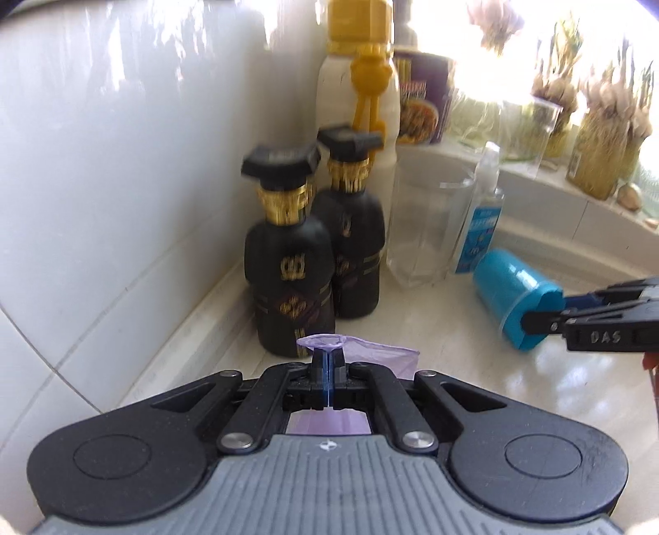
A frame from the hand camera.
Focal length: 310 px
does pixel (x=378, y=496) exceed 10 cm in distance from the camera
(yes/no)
no
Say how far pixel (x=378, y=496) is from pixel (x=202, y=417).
4.6 cm
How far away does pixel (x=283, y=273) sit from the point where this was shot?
17.6 cm
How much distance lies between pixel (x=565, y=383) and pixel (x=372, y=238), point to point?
21.0 cm
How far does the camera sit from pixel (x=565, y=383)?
19.0 cm
